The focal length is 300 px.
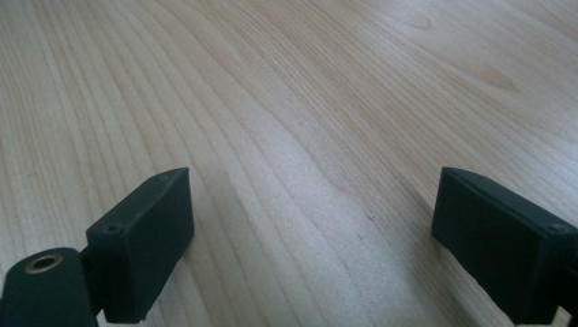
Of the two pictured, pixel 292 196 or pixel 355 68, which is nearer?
pixel 292 196

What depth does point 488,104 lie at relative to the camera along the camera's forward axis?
0.13 meters

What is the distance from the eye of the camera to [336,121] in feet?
0.40

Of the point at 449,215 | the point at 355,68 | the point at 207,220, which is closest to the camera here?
the point at 449,215

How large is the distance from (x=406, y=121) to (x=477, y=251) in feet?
0.21

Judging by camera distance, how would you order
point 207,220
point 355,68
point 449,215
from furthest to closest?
point 355,68, point 207,220, point 449,215

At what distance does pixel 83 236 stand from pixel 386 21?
164 mm

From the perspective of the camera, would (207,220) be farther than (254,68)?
No

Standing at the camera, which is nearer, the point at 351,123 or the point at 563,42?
the point at 351,123

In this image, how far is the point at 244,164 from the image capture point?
0.367 ft

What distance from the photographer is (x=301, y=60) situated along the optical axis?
0.455ft

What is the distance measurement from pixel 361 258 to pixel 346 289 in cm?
1.1

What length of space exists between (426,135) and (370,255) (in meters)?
0.06

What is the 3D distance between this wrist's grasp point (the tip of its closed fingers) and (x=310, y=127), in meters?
0.02

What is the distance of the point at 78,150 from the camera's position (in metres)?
0.12

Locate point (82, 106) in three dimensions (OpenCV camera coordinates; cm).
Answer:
(-8.8, -2.4, 12.6)

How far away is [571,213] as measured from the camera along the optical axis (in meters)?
0.10

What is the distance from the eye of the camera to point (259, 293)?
0.09m

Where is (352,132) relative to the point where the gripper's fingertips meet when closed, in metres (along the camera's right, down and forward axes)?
(0.017, -0.019, 0.006)

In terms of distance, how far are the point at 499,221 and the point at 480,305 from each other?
0.04 metres

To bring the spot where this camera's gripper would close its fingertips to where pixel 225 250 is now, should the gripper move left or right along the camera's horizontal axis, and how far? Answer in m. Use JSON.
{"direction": "left", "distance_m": 0.029}

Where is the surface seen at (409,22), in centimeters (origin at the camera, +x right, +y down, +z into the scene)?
(6.3, -7.3, 15.2)

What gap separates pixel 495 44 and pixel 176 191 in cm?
16.1

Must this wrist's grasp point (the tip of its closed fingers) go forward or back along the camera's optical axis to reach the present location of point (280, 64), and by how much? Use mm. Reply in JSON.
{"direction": "forward", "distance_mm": 25}

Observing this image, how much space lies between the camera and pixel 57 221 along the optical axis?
0.10m

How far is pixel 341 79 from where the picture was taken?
0.13 metres

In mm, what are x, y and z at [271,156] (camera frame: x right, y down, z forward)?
(-6, -3, 113)
